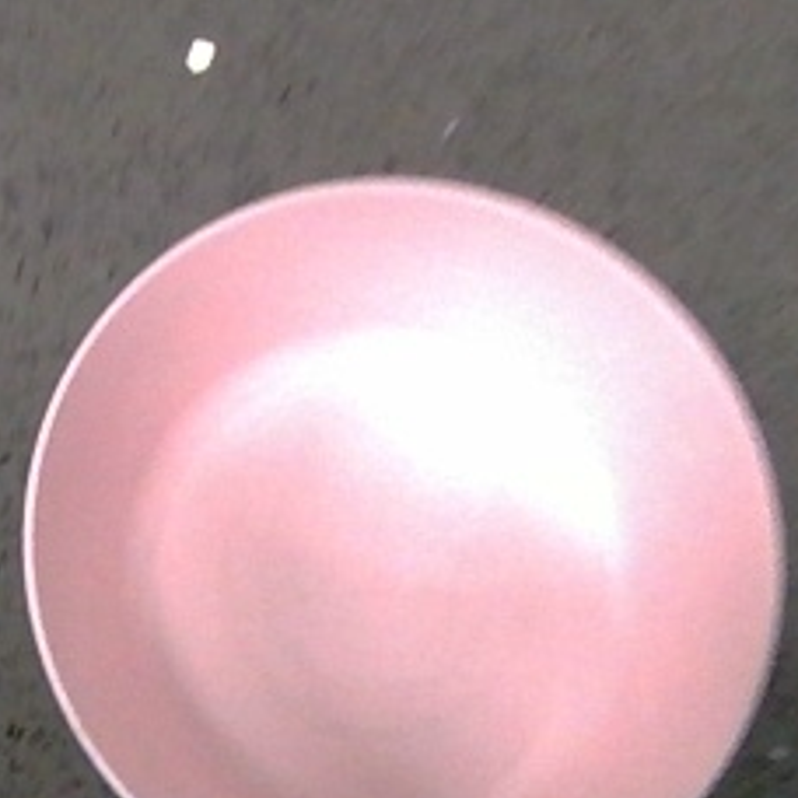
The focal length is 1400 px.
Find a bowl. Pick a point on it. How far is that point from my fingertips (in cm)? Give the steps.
Where the fingertips would meet: pixel (415, 578), depth ≈ 10.0 cm
Bowl: pixel (411, 554), depth ≈ 26.2 cm
Forward = object depth − fingertip depth = 26.2 − 10.0 = 16.2 cm
Right of the fingertips ≈ 1.2 cm
Down from the fingertips ≈ 3.2 cm
Total distance = √(forward² + right² + down²) = √(16.2² + 1.2² + 3.2²) = 16.6 cm
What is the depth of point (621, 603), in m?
0.253
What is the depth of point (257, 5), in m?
0.314
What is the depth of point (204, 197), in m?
0.292
